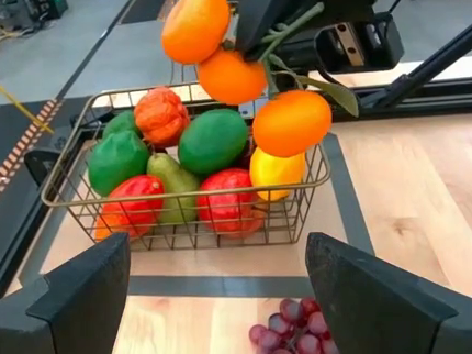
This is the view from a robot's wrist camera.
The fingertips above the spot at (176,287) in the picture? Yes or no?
Yes.

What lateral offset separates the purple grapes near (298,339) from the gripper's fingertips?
8.6 cm right, approximately.

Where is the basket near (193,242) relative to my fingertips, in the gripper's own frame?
Move 0.1 cm left, 15.2 cm down and 28.5 cm forward.

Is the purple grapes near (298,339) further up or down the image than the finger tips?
In the image, the purple grapes near (298,339) appears further down.

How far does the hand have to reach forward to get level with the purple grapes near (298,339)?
Estimated 14.4 cm.

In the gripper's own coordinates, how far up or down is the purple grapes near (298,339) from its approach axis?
It's 16.9 cm down in the gripper's frame.

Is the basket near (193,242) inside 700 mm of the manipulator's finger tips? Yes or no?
yes

